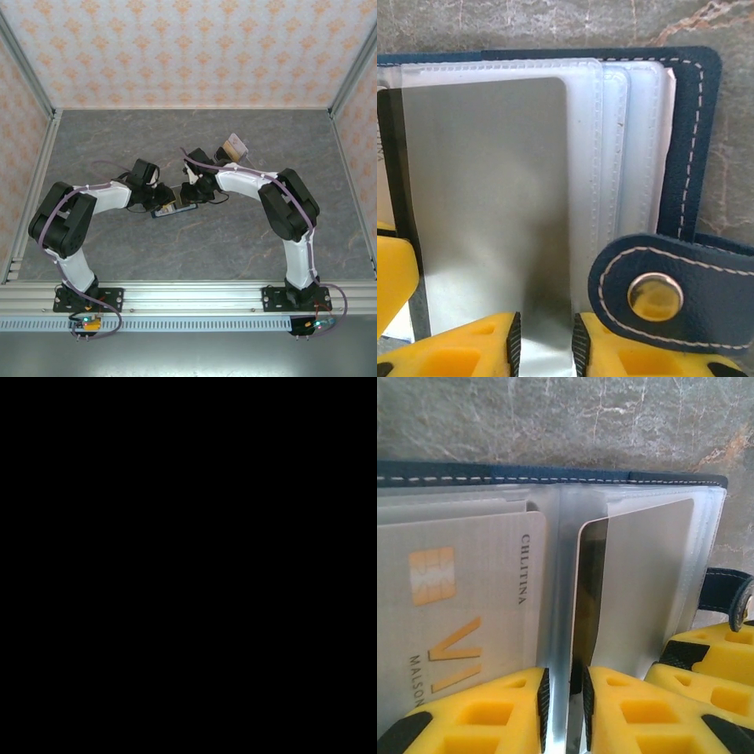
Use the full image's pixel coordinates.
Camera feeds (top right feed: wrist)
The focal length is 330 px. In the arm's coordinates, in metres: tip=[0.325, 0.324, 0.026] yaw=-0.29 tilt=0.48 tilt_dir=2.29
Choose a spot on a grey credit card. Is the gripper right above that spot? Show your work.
Grey credit card: pixel (485, 195)
Spot straight below the gripper: (549, 326)
Gap right in the picture ≈ -0.016 m
Gap up in the picture ≈ 0.037 m
Picture right, in the arm's axes = (cos(yaw), sin(yaw)) = (cos(-0.29), sin(-0.29)) = (0.958, -0.286)
Picture up, in the arm's axes = (-sin(yaw), cos(yaw)) = (0.286, 0.958)
Move = gap right · picture right + gap up · picture up = -0.016 · (0.958, -0.286) + 0.037 · (0.286, 0.958) = (-0.005, 0.040) m
New position = tip + move = (0.325, 0.324) + (-0.005, 0.040) = (0.320, 0.364) m
Distance to move = √((-0.005)² + 0.040²) = 0.040 m
Lined up (within 0.02 m)? 0.040 ≥ 0.02, so no
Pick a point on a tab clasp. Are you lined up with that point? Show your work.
Tab clasp: pixel (672, 294)
Spot straight below the gripper: (549, 326)
Gap right in the picture ≈ 0.032 m
Gap up in the picture ≈ 0.024 m
Picture right, in the arm's axes = (cos(yaw), sin(yaw)) = (cos(-0.29), sin(-0.29)) = (0.958, -0.286)
Picture up, in the arm's axes = (-sin(yaw), cos(yaw)) = (0.286, 0.958)
Move = gap right · picture right + gap up · picture up = 0.032 · (0.958, -0.286) + 0.024 · (0.286, 0.958) = (0.038, 0.014) m
New position = tip + move = (0.325, 0.324) + (0.038, 0.014) = (0.363, 0.338) m
Distance to move = √(0.038² + 0.014²) = 0.040 m
Lined up (within 0.02 m)? 0.040 ≥ 0.02, so no
